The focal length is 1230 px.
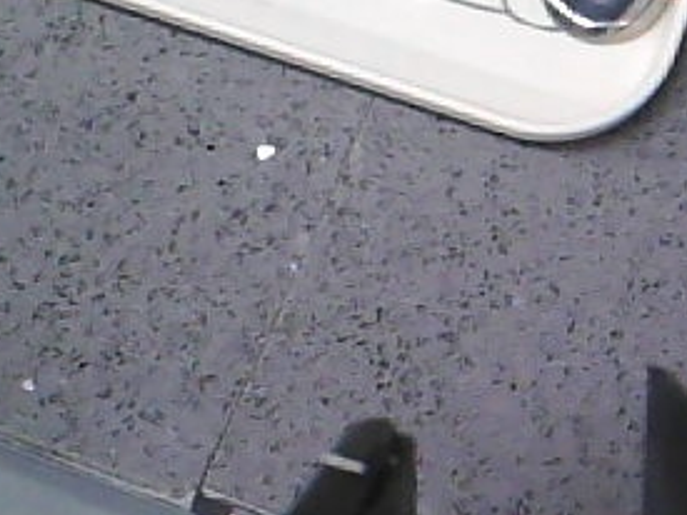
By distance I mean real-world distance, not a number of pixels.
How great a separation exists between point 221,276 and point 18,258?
5.0 centimetres

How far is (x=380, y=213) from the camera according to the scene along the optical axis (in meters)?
0.314

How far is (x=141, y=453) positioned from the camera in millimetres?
302

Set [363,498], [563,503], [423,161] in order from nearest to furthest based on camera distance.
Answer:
[363,498]
[563,503]
[423,161]

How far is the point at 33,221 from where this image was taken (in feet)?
1.064

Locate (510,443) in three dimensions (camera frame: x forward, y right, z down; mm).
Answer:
(292, 39, 44)

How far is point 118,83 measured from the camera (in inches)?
13.16

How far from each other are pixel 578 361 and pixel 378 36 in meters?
0.103

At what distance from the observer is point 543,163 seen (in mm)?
313

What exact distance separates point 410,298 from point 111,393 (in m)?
0.074

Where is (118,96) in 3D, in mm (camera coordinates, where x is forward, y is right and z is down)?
(333, -59, -43)

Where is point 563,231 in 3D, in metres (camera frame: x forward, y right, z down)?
(0.307, 0.055, -0.006)

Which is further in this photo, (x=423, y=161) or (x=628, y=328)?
(x=423, y=161)

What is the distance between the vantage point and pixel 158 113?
330 millimetres

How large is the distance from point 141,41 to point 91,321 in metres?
0.077

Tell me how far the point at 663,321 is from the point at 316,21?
0.122m

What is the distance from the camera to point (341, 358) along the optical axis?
0.303 m

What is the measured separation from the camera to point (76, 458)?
304mm

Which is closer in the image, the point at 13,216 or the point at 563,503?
the point at 563,503

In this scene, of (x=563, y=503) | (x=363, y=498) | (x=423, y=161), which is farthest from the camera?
(x=423, y=161)

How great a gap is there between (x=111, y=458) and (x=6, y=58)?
0.112m

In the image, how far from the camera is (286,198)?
318 mm

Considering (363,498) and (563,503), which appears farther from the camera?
(563,503)
